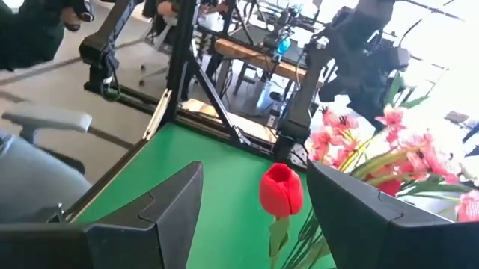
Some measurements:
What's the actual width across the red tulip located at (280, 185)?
3.2 centimetres
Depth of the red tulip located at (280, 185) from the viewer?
17.3 centimetres
